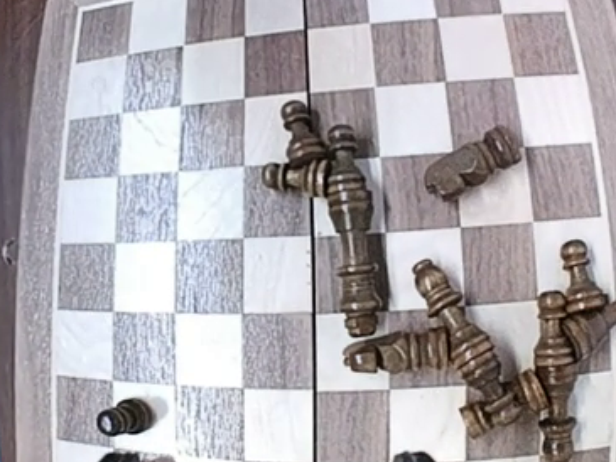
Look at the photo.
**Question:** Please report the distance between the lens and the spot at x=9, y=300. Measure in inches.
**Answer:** approx. 10.8 inches

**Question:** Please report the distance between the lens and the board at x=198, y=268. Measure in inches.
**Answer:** approx. 9.2 inches

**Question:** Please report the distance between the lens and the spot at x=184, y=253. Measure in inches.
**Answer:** approx. 9.3 inches

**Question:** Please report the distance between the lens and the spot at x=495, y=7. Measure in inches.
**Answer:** approx. 9.1 inches

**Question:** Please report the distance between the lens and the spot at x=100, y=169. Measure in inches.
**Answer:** approx. 9.8 inches

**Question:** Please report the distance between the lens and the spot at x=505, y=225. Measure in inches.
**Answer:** approx. 8.5 inches

